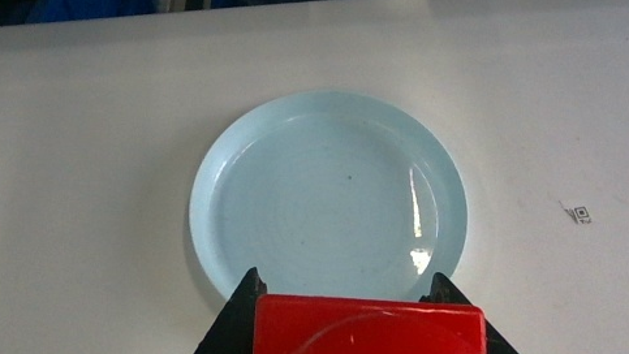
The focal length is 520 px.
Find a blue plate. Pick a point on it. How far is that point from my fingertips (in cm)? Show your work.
Where the fingertips would meet: at (344, 287), depth ≈ 10.1 cm
Blue plate: at (327, 190), depth ≈ 36.8 cm
Forward = object depth − fingertip depth = 36.8 − 10.1 = 26.7 cm
Right of the fingertips ≈ 1.1 cm
Down from the fingertips ≈ -0.8 cm
Total distance = √(forward² + right² + down²) = √(26.7² + 1.1² + (-0.8)²) = 26.7 cm
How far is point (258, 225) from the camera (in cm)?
35.4
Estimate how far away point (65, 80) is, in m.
0.43
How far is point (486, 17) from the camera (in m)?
0.46
